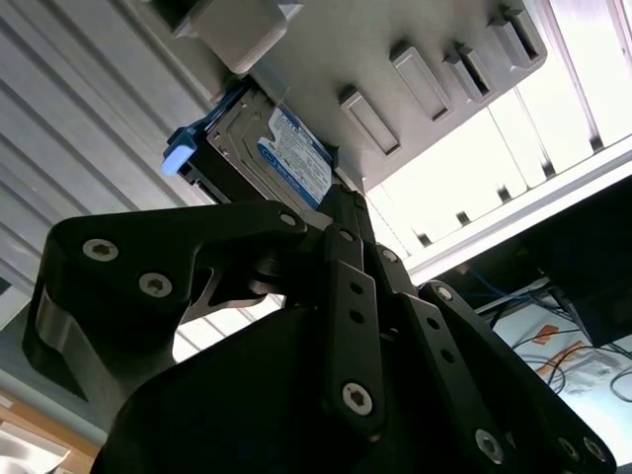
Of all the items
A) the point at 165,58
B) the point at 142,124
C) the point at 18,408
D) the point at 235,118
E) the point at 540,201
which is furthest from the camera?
the point at 18,408

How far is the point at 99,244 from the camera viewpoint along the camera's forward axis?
77 mm

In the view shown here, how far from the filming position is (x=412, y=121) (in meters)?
0.30

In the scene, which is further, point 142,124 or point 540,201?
point 540,201

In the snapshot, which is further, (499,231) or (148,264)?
(499,231)

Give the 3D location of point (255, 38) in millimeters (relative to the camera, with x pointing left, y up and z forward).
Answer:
(24, 77, 152)

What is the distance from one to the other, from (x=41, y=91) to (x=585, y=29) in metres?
0.41

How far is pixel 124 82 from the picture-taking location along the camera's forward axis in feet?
0.98

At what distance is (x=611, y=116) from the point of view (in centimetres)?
30.1

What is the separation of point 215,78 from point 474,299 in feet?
3.88

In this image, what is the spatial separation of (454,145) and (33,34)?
329 mm

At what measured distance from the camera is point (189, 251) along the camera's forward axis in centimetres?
8.5

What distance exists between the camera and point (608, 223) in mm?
1048

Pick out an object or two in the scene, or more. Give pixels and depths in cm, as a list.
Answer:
- disk (296, 157): 23.7 cm
- holder (423, 84): 28.1 cm

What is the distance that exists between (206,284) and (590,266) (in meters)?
1.17

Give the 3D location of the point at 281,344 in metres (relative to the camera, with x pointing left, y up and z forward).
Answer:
(0.007, -0.022, 0.079)

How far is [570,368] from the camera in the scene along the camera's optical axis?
130.1cm

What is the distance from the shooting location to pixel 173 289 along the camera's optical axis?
7.5 cm
